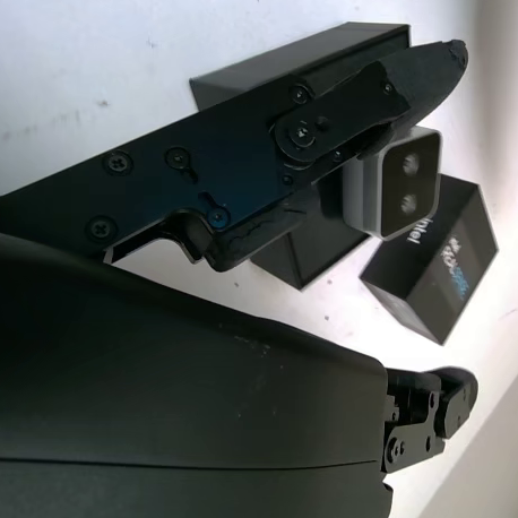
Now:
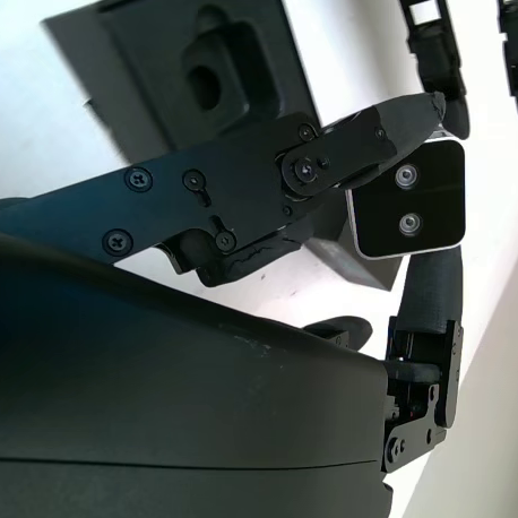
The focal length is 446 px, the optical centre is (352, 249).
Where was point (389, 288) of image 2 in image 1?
[442, 342]
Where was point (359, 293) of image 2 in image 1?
[408, 336]
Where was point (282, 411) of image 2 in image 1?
on the gripper
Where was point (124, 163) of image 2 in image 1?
hidden
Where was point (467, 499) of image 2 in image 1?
out of view
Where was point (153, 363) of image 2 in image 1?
on the gripper
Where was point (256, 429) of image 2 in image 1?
on the gripper
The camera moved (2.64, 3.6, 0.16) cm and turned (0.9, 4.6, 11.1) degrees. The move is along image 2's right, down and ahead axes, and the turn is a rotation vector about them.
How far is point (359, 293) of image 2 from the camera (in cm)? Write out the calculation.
Match in image 1: (408, 336)
Lens distortion: small
Corrected for the turn = (408, 336) rotated by (-0.9, -4.6, -11.1) degrees = (388, 334)
Parallax in y = 334 - 293 = 41 px
Pixels from centre = 334 - 249 = 85 px
Depth = (focal length × move down - pixels from centre × move ahead) / parallax = (446 × 3.6 - 85 × 0.16) / 41 = (1605.6 - 13.6) / 41 = 1592 / 41 = 38.8 cm
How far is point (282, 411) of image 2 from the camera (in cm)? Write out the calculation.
Match in image 1: it moves with the camera, so can't triangulate
Estimated depth ≈ 7.4 cm
